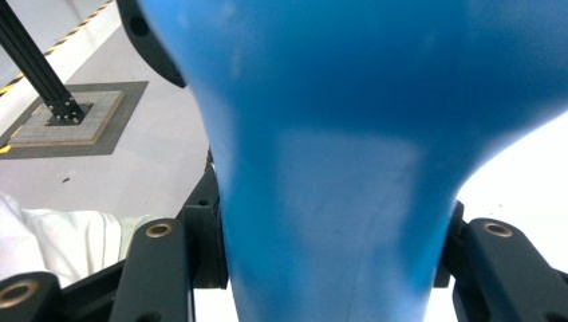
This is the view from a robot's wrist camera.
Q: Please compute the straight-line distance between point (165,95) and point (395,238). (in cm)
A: The distance is about 173.1 cm.
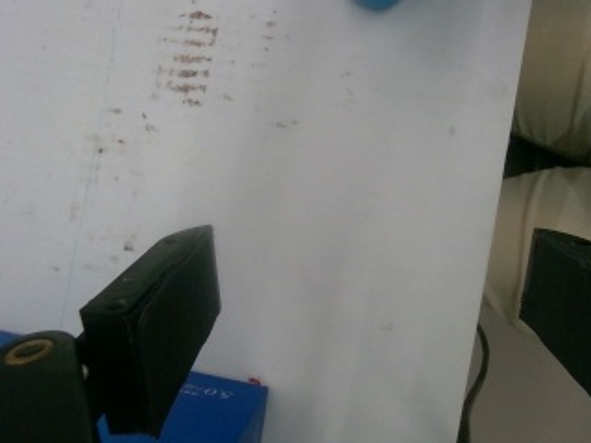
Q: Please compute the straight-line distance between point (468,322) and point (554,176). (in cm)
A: The distance is about 24.6 cm.
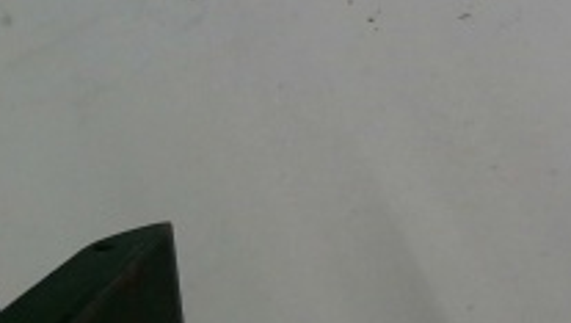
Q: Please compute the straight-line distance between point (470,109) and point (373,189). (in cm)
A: The distance is about 5.4 cm.
